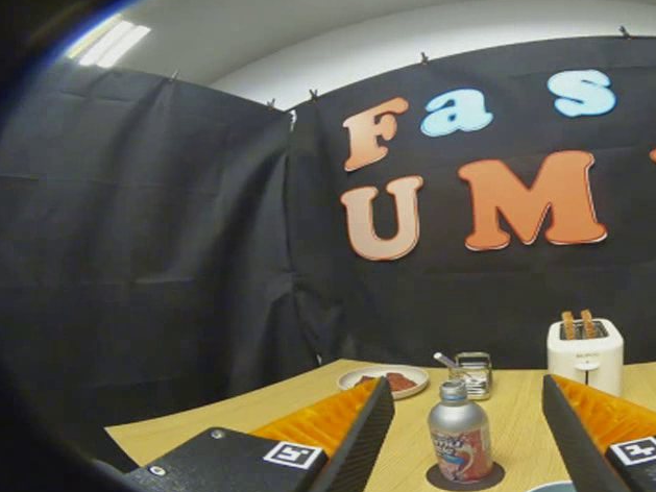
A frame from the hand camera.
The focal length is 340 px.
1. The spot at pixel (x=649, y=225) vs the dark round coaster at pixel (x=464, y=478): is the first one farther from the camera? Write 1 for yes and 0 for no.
1
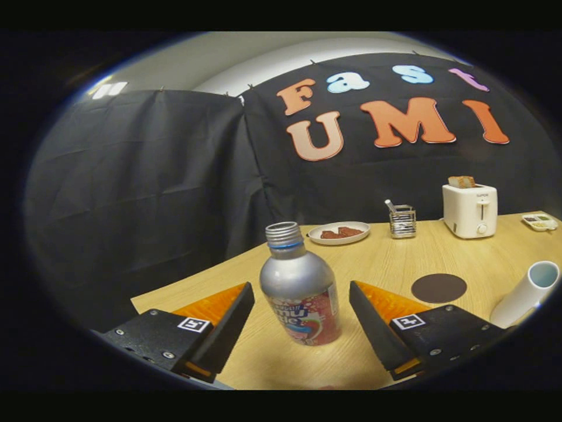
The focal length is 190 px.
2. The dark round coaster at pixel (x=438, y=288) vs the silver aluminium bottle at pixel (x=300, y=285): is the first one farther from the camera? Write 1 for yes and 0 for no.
1
